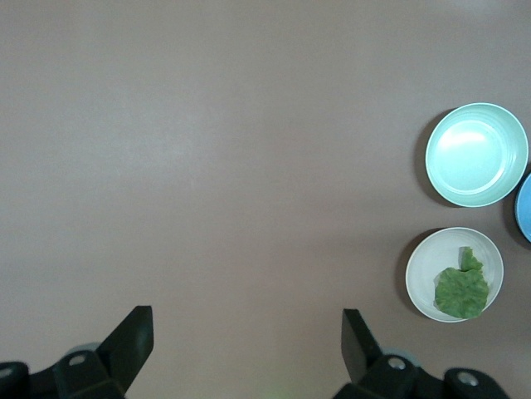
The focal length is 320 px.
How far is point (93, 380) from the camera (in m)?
0.091
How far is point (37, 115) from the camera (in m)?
0.615
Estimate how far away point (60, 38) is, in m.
0.599
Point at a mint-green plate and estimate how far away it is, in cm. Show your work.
Location: (478, 150)
Edges: (477, 103), (477, 206)
Size in pixels = 206 − 103 = 103 px
Actual size ≈ 19.8 cm
Distance from the camera = focal length × actual size / size in pixels = 320 × 19.8 / 103 = 61.5 cm
